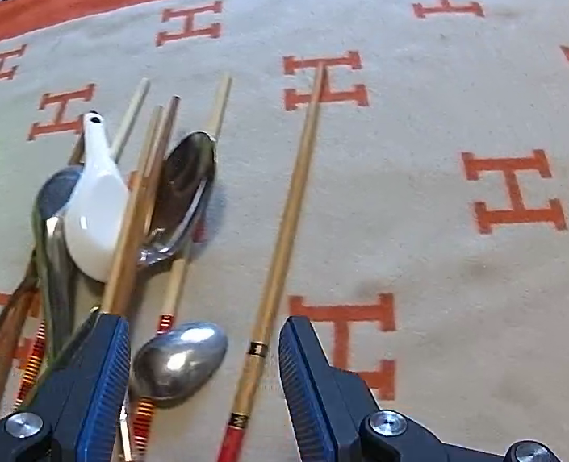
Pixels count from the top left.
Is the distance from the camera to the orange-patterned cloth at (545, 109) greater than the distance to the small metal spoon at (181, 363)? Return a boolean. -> True
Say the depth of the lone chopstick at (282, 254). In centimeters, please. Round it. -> Estimated at 23 centimeters.
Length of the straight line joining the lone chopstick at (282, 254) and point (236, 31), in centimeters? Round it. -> My estimate is 17 centimeters.
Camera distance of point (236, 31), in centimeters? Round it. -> Point (236, 31) sits about 31 centimeters away.
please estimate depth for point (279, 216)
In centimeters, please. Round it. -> It's about 24 centimeters away.
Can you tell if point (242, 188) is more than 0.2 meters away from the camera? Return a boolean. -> True
